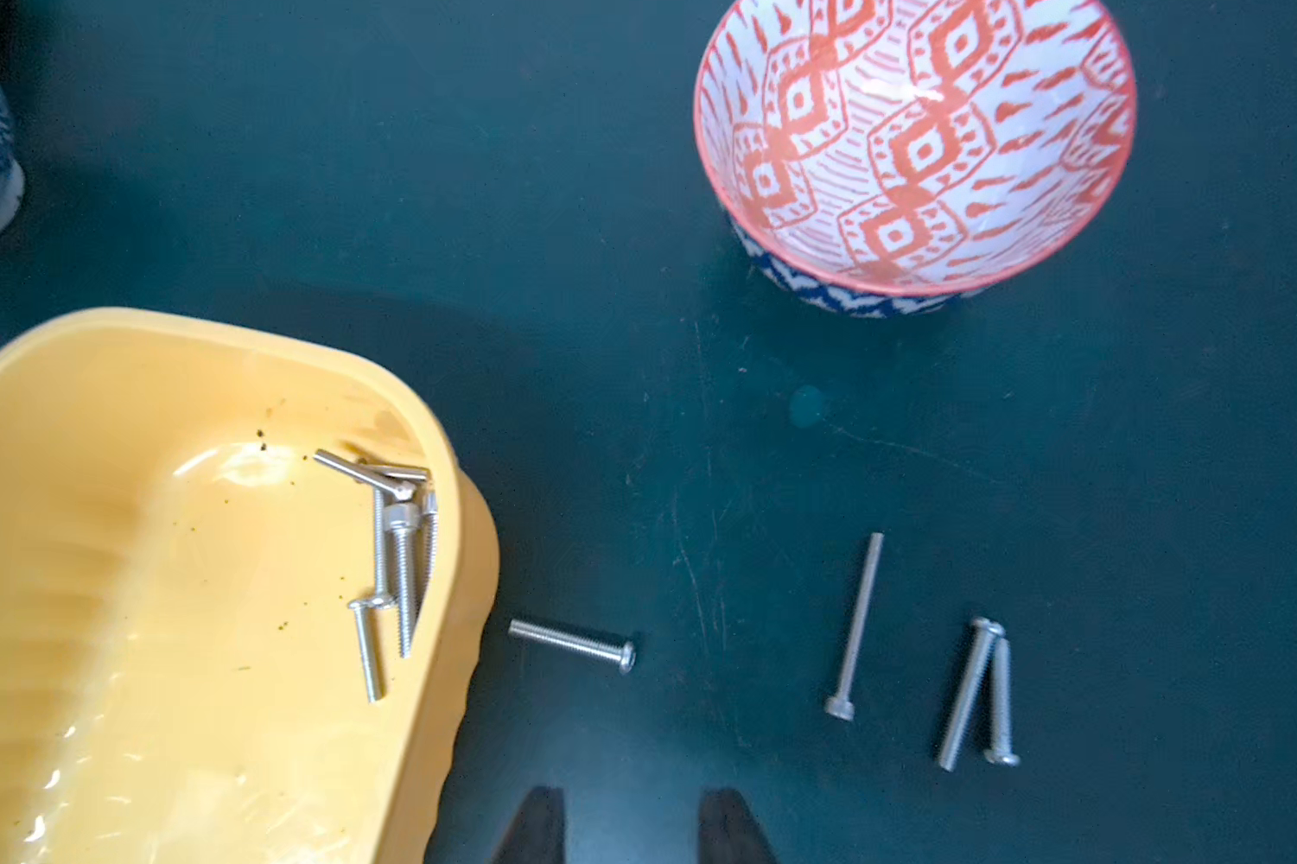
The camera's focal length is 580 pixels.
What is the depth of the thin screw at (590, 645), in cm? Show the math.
Physical size ≈ 4.3 cm
Edge pixels: (514, 619), (634, 660)
Apparent size = √((634 - 514)² + (660 - 619)²) = 127 px
Depth = focal length · physical size / apparent size = 580 · 4.3 / 127 = 19.6 cm
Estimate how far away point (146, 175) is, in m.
0.27
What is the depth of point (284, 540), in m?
0.22
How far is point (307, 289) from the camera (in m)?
0.25
